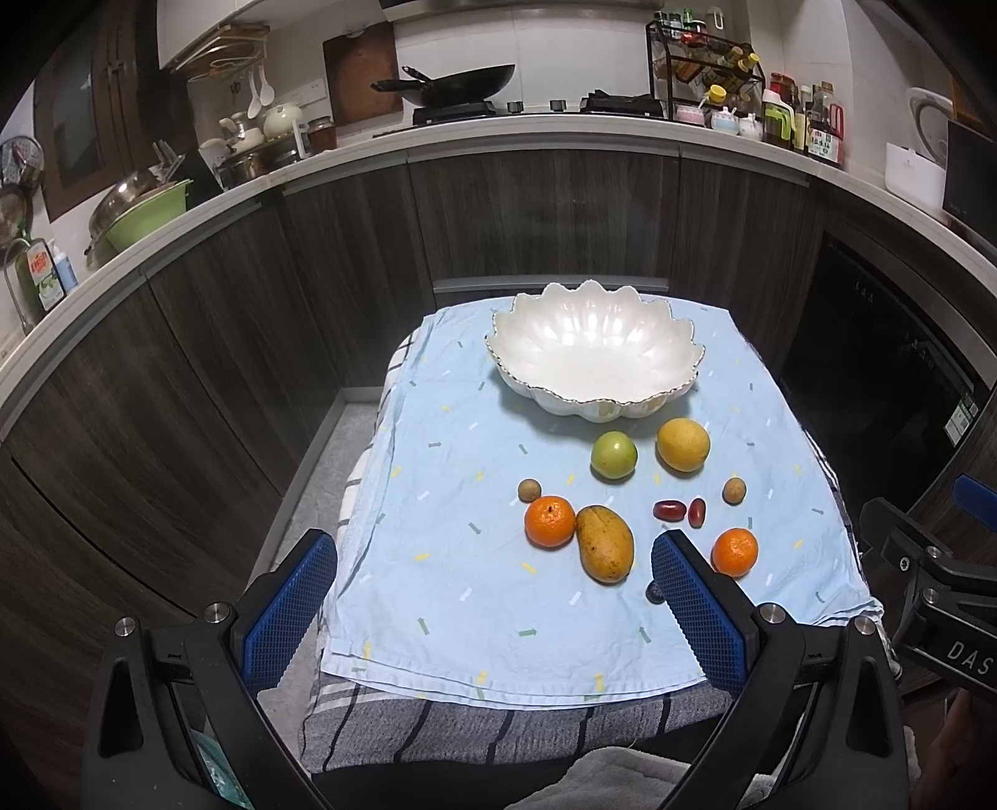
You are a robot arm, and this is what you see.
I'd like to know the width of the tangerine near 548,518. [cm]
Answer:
4.6 cm
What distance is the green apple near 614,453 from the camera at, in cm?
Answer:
36.8 cm
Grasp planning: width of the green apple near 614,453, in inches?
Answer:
1.9 in
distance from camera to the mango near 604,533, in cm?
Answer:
31.2 cm
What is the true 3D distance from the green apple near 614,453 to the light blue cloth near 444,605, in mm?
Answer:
217 mm
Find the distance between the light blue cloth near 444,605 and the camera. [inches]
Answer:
12.2 in
